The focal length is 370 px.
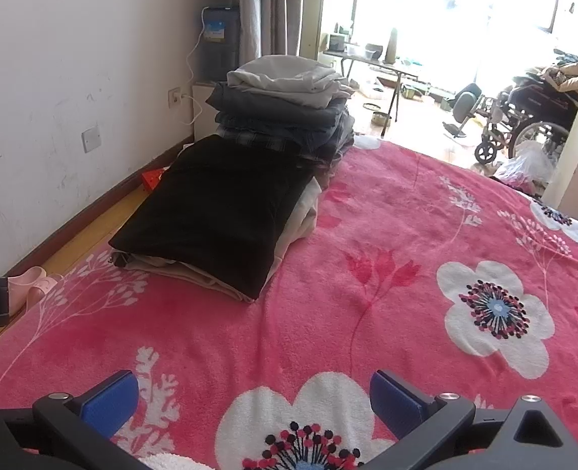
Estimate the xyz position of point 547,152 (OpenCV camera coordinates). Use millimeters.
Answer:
(1375, -485, 1642)

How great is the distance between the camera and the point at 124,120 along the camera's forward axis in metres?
1.334

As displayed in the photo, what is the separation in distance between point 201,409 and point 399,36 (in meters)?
2.210

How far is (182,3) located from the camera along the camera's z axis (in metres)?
1.344

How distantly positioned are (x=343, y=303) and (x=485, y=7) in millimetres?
2667

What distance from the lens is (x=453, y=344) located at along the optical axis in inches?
18.17

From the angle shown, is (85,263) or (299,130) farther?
(299,130)

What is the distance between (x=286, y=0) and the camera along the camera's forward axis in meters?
1.446

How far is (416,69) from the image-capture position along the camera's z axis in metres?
1.946

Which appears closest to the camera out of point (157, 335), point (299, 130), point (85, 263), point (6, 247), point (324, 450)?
point (324, 450)

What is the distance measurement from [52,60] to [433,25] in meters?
2.429

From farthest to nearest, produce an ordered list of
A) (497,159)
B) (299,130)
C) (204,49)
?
(497,159), (204,49), (299,130)

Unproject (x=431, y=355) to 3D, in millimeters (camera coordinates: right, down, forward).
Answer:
(186, 149, 446)

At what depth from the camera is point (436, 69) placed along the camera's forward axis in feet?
7.972

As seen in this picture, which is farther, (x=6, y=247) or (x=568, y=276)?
(x=6, y=247)

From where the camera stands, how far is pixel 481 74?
225.2 cm

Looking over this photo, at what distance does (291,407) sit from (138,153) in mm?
1369

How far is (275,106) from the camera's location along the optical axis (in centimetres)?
64.9

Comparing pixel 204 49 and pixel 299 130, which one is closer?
pixel 299 130

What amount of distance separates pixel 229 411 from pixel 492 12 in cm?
286.1

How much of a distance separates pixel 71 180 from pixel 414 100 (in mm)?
2509

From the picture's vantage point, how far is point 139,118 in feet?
4.608

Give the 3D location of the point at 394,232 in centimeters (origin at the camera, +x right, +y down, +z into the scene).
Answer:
(18.3, -0.7, 64.2)
